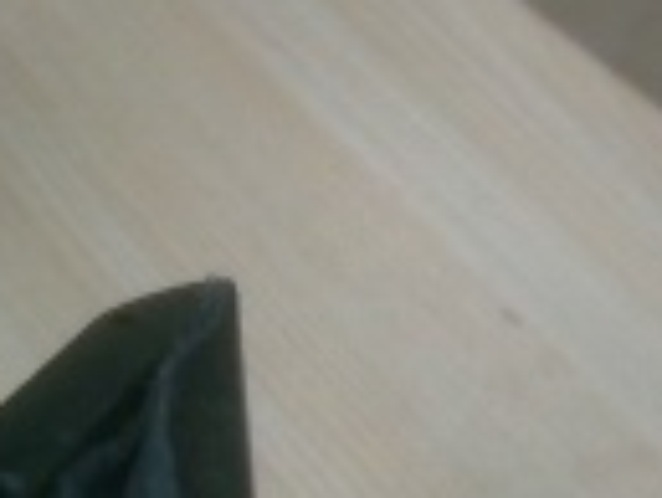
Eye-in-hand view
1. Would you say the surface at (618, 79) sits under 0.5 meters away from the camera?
Yes.
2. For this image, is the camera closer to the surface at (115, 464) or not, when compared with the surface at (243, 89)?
Yes.
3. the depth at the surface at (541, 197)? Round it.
Approximately 0.22 meters.
